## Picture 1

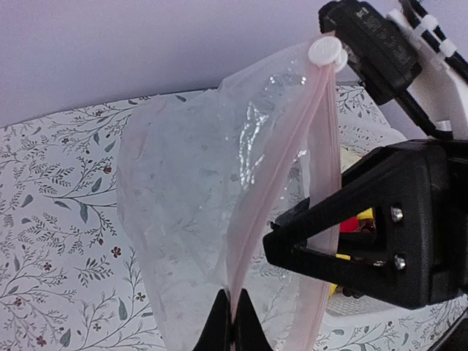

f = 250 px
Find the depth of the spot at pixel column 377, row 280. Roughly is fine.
approx. 0.09 metres
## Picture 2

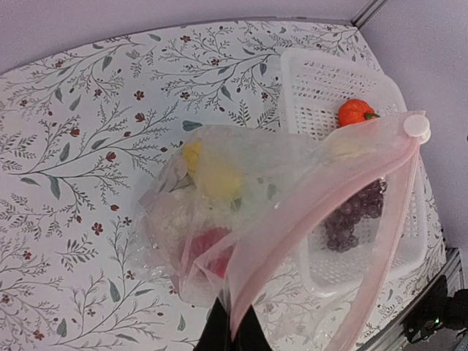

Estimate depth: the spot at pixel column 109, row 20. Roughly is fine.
approx. 0.35 metres
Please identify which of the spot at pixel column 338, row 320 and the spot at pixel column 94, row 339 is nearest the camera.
the spot at pixel column 94, row 339
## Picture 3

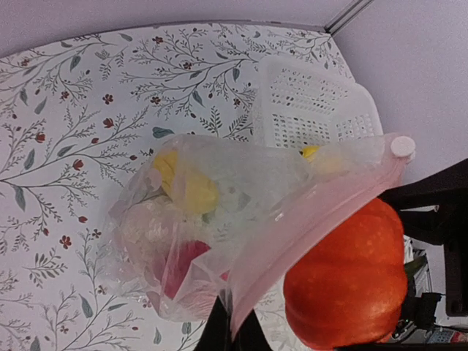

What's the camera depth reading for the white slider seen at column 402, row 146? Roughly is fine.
approx. 0.12 metres
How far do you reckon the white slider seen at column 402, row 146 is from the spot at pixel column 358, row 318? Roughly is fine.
approx. 0.10 metres
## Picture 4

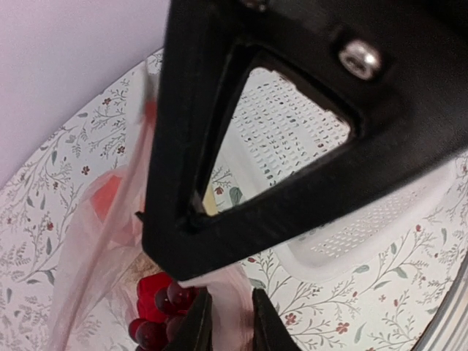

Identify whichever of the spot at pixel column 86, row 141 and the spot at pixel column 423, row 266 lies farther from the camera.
the spot at pixel column 86, row 141
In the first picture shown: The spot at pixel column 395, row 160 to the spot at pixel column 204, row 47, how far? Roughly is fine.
approx. 0.48 metres
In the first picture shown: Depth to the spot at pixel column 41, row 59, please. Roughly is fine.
approx. 0.34 metres
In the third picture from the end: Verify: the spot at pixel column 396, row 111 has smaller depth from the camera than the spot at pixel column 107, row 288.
no
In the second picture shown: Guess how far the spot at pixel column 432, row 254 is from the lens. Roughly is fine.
approx. 0.46 metres
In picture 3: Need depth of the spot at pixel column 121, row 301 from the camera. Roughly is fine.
approx. 0.28 metres
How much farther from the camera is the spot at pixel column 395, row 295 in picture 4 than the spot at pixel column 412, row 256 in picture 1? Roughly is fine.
0.19 metres
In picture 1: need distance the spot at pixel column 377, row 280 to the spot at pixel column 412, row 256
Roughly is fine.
approx. 0.02 metres
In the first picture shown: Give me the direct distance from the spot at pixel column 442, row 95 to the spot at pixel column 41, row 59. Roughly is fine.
approx. 0.56 metres
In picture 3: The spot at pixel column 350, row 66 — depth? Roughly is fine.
approx. 0.64 metres
